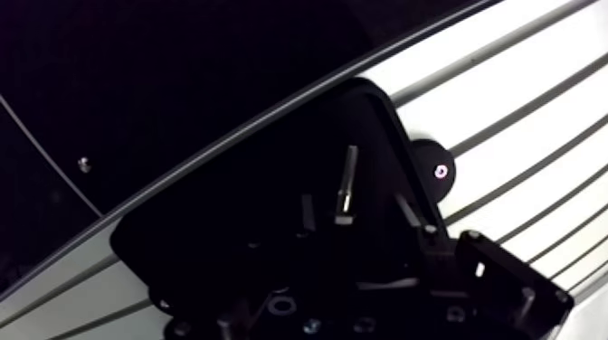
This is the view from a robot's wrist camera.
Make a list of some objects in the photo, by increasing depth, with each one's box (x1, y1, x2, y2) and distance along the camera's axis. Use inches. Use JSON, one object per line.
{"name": "black round knob", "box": [412, 139, 456, 203], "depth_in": 7.7}
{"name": "metal bolt", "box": [434, 164, 449, 179], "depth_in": 7.7}
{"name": "metal bolt", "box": [78, 157, 91, 174], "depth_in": 8.0}

